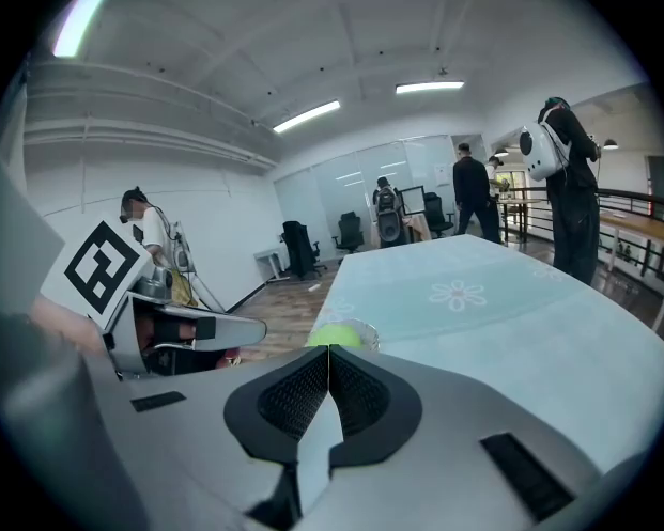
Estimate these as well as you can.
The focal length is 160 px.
Prompt: Depth ordering question: the spot at pixel [402, 247] in front of the spot at pixel [252, 286] relative to the camera? Return a boolean.
Response: true

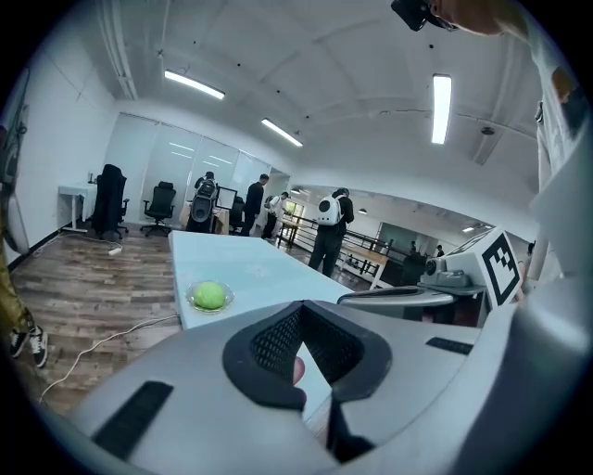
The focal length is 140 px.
Prompt: Depth ordering question: the spot at pixel [226, 263] in front of the vegetable at [210, 295] relative to the camera? Return a boolean.
Response: false

